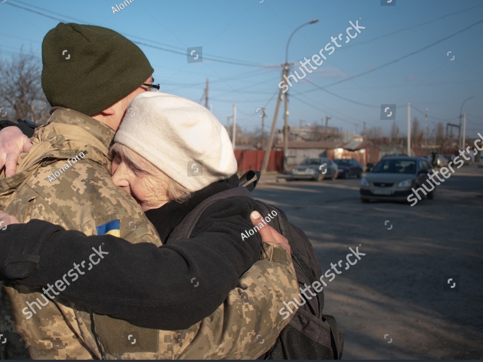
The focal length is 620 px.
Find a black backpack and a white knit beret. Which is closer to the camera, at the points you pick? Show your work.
Black backpack: pixel (308, 271), depth ~ 153.8 cm
White knit beret: pixel (178, 139), depth ~ 133.3 cm
Comparison: 133.3 < 153.8
Closer: white knit beret
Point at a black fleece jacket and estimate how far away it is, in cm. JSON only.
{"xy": [139, 265], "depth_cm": 114.7}
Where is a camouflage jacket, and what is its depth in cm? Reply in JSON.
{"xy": [85, 211], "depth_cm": 122.6}
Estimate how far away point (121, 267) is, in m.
1.14
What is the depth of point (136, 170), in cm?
139.5
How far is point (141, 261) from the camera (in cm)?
115.0
